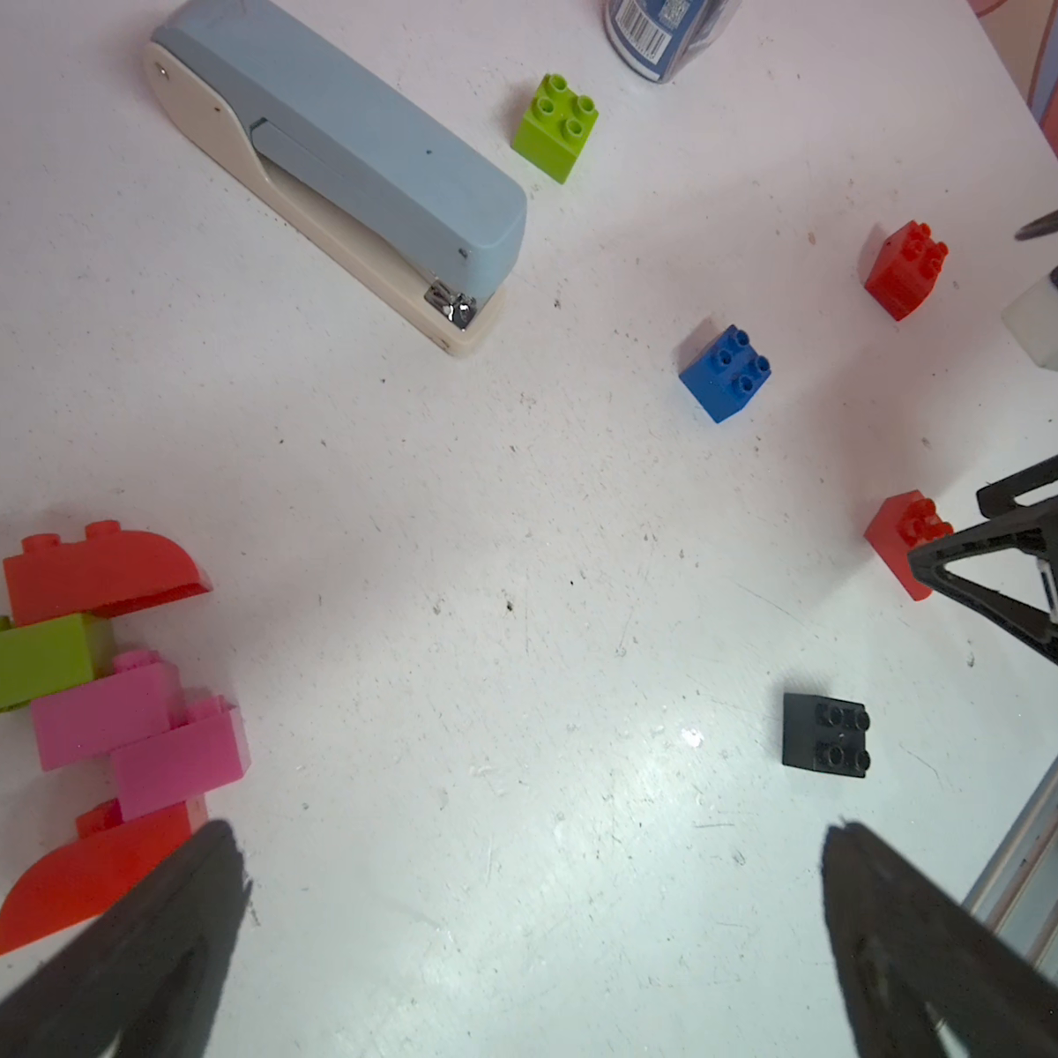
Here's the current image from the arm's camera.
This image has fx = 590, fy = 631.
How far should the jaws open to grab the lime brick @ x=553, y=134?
About 0.031 m across.
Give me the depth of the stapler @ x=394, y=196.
0.206 m.
